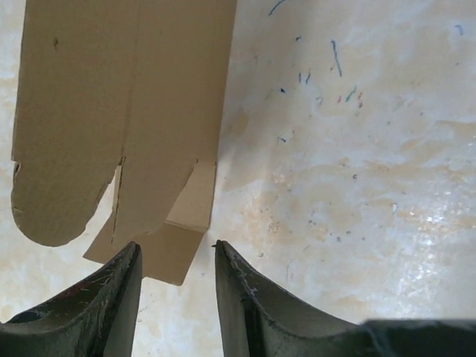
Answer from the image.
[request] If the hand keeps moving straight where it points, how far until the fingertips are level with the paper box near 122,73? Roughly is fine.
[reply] 3 cm
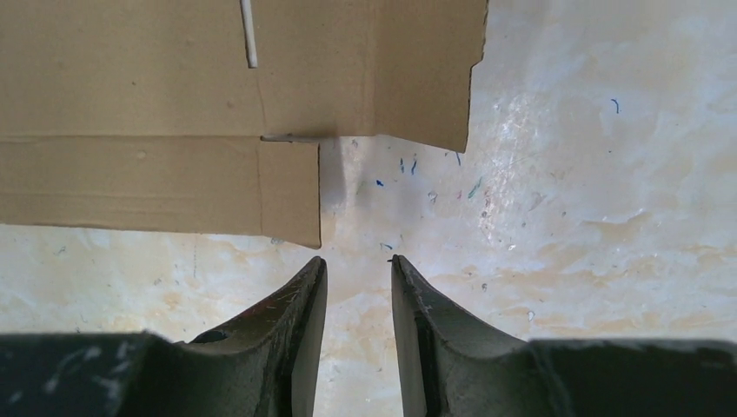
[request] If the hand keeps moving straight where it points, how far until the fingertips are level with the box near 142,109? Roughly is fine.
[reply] 7 cm
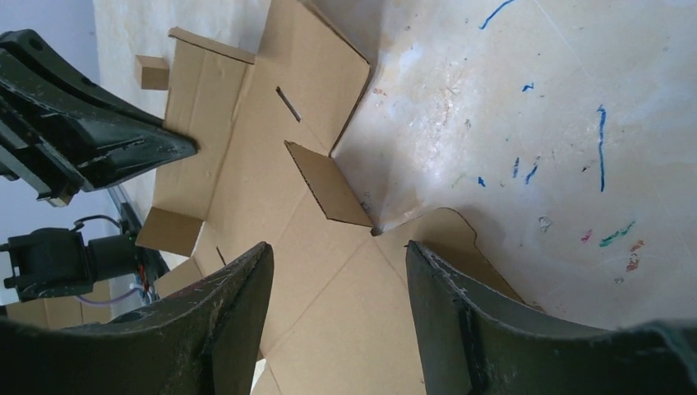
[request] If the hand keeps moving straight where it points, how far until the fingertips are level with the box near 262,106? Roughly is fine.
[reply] 11 cm
